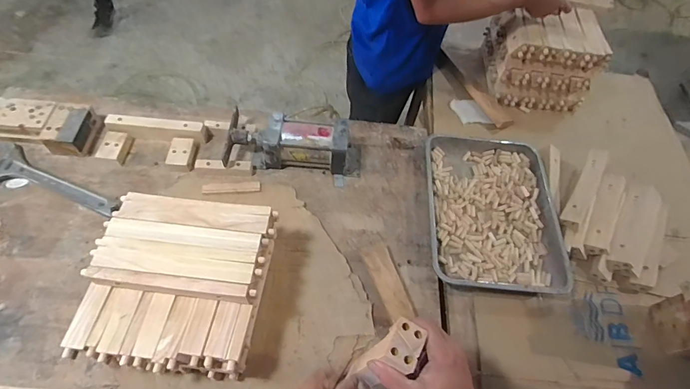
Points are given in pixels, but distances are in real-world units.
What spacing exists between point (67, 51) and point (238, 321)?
2369 mm

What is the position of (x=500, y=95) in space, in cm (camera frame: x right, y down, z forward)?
(44.1, -28.1, 108.7)

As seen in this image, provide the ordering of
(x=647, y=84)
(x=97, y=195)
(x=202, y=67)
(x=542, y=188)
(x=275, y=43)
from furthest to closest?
(x=275, y=43) > (x=202, y=67) > (x=647, y=84) > (x=542, y=188) > (x=97, y=195)

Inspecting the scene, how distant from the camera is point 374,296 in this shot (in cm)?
75.9

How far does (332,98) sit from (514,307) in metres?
1.493

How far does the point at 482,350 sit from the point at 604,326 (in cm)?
27.0

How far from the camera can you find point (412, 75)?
1.113 m

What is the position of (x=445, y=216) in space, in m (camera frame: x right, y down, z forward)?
(0.229, 0.051, 0.869)

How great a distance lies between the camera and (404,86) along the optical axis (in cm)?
113.2

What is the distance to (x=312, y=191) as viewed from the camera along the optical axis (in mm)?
889

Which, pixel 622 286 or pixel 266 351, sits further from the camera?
pixel 622 286

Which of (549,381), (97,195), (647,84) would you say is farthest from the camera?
(647,84)

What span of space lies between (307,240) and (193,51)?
1960 millimetres

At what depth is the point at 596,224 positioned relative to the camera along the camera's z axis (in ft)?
2.802

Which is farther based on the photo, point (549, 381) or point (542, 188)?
point (542, 188)

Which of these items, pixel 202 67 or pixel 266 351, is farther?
pixel 202 67

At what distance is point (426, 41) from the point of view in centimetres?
103.0

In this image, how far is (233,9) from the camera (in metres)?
2.424

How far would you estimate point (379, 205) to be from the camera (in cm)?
88.4

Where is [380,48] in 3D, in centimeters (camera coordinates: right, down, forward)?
(9.3, -38.2, 99.8)

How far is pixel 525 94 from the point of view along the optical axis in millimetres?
1074

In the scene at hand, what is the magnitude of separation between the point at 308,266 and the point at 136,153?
49.7cm
